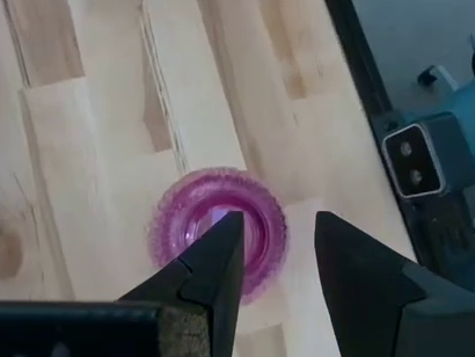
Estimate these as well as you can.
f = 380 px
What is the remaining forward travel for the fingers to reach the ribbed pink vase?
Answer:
3.6 centimetres ahead.
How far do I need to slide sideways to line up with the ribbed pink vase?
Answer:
Maybe 2.4 centimetres left.
